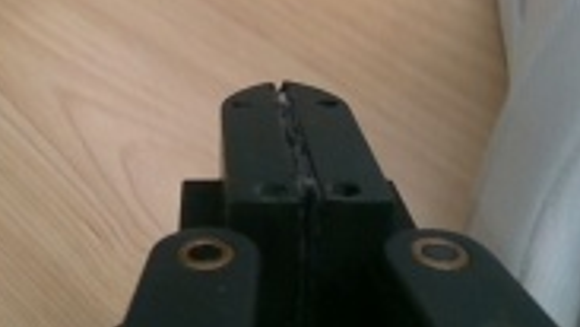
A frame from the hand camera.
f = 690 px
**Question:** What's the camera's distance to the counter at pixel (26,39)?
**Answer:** about 21.6 centimetres

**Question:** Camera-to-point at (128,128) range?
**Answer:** about 20.2 centimetres

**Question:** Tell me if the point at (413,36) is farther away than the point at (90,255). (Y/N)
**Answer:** Y

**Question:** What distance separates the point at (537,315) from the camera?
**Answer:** about 6.6 centimetres

